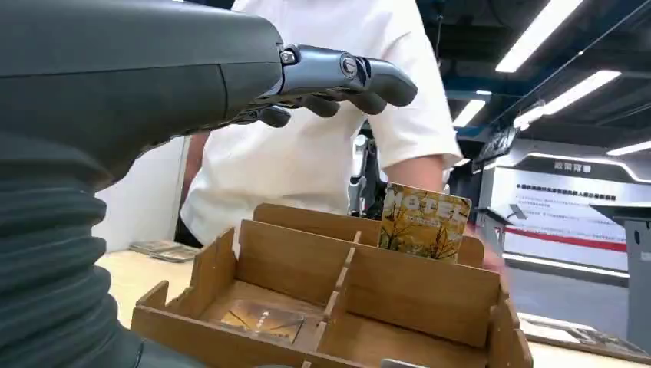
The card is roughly 2 inches across.
